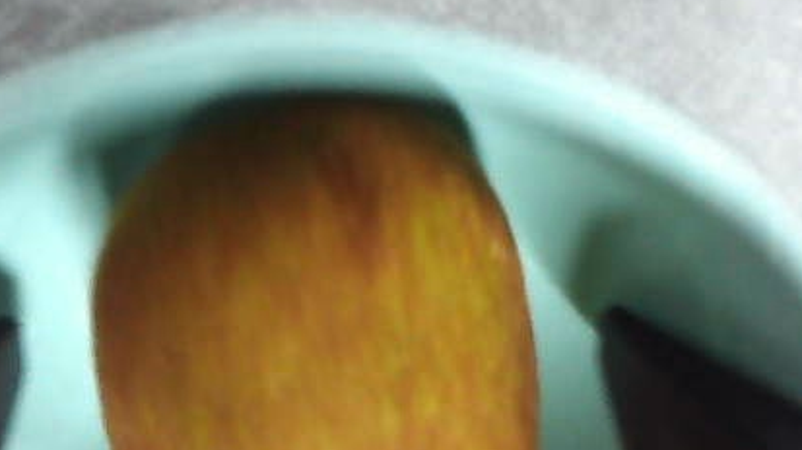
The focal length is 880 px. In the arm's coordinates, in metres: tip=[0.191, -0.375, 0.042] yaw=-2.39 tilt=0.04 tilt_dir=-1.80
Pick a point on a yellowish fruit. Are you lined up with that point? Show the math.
Yellowish fruit: at (319, 342)
Going straight down, the gripper lands at: (322, 336)
Offset right in the image ≈ -0.002 m
Offset up in the image ≈ 0.018 m
Image right, in the arm's axes = (cos(yaw), sin(yaw)) = (cos(-2.39), sin(-2.39)) = (-0.731, -0.683)
Image up, in the arm's axes = (-sin(yaw), cos(yaw)) = (0.683, -0.731)
Move = offset right × image right + offset up × image up = -0.002 × (-0.731, -0.683) + 0.018 × (0.683, -0.731) = (0.014, -0.012) m
New position = tip + move = (0.191, -0.375) + (0.014, -0.012) = (0.205, -0.387) m
Length of the move = √(0.014² + (-0.012)²) = 0.018 m
Lined up (within 0.02 m)? 0.018 < 0.02, so yes
